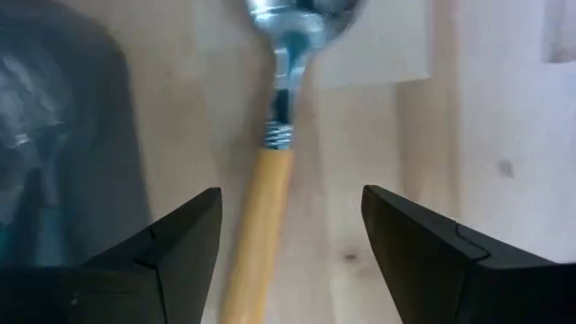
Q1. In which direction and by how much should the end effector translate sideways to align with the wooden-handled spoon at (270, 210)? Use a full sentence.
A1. With respect to the gripper tips, the lateral displacement of the wooden-handled spoon at (270, 210) is 0.010 metres to the left.

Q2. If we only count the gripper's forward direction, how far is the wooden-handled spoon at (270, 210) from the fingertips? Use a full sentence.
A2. The gripper's remaining advance to be level with the wooden-handled spoon at (270, 210) is 0.006 metres.

